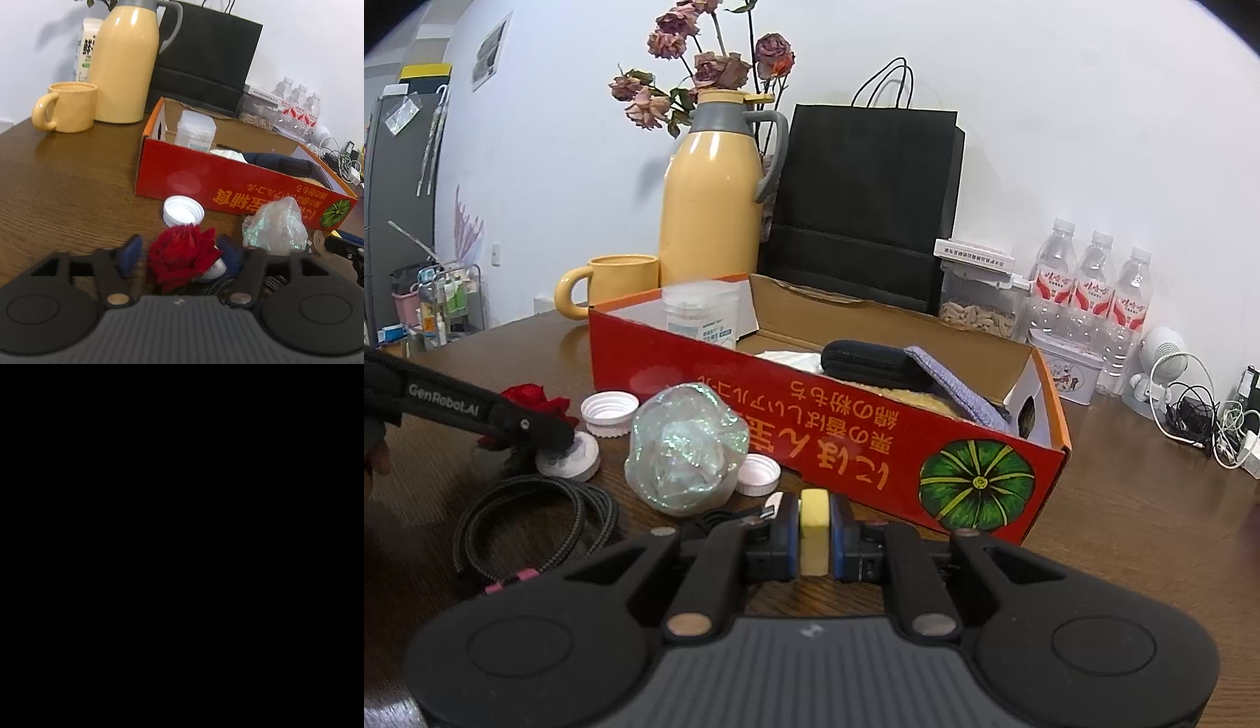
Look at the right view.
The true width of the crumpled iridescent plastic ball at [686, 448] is 5.5 cm.
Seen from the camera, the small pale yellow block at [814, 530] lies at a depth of 10.9 cm.
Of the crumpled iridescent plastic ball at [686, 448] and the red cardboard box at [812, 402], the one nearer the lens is the crumpled iridescent plastic ball.
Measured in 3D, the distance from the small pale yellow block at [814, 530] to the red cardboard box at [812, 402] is 11.4 cm.
